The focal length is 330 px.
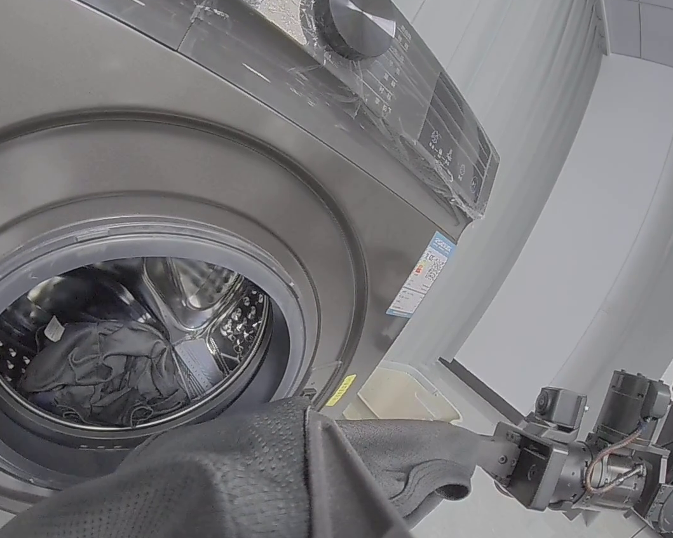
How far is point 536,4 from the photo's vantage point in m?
1.142

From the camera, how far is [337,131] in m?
0.222

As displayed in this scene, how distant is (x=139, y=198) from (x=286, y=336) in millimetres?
196

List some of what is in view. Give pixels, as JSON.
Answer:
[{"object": "cloth", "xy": [192, 508]}]

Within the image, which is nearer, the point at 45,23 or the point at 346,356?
the point at 45,23

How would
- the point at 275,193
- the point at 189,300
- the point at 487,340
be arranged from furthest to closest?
the point at 487,340 > the point at 189,300 > the point at 275,193

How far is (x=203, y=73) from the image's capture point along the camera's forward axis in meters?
0.151

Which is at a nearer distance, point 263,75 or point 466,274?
point 263,75

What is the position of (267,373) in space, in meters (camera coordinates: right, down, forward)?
(-0.078, 0.124, 0.373)

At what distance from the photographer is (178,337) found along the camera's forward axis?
1.950 feet

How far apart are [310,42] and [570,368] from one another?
2.632 m

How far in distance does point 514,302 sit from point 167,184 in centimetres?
247.4

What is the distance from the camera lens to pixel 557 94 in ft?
5.255

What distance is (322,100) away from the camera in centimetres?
20.2

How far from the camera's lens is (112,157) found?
0.504 feet

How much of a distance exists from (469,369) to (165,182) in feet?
8.446

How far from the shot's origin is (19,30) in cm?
8.5

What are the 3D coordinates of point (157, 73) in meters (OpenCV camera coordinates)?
(-0.090, -0.101, 0.137)
